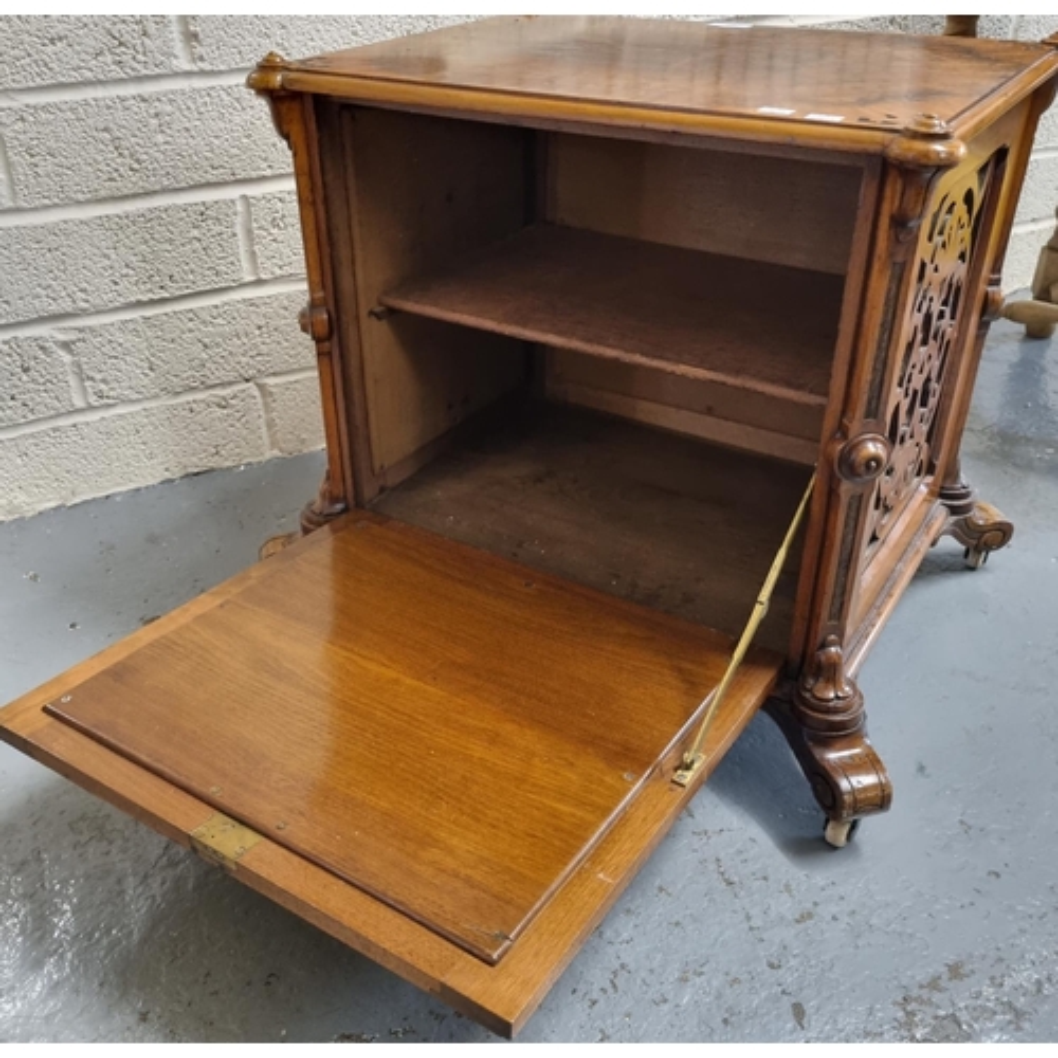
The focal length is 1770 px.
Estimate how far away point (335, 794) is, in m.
1.499
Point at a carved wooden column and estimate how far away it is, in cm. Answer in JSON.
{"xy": [316, 276], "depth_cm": 177.4}
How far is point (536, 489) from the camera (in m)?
2.002
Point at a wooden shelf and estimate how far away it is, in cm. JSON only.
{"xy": [646, 305], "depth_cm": 182.0}
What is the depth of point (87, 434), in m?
2.203
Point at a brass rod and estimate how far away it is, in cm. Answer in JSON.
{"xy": [743, 640], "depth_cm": 163.7}
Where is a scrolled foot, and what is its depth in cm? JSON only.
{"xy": [834, 743], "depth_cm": 169.3}
